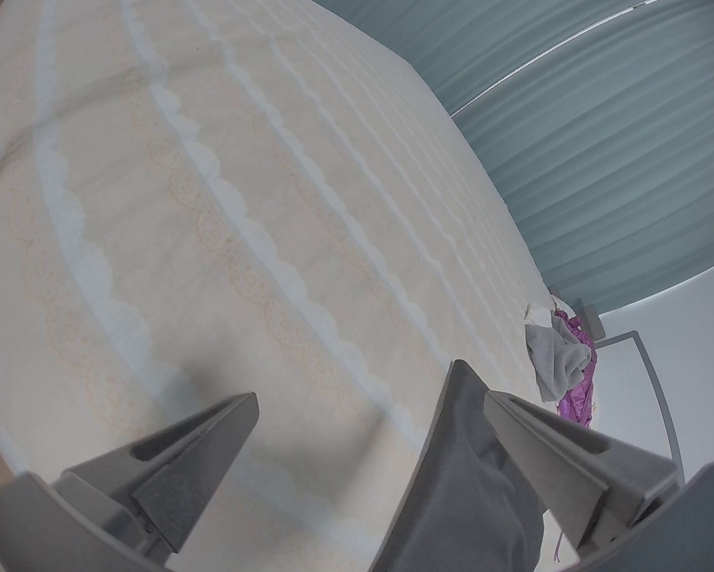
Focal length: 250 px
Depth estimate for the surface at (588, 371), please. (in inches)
About 18.5 in.
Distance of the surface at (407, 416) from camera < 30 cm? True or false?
True.
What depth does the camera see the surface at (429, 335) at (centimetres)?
Somewhere near 20.4 cm.
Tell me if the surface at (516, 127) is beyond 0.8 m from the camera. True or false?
True.
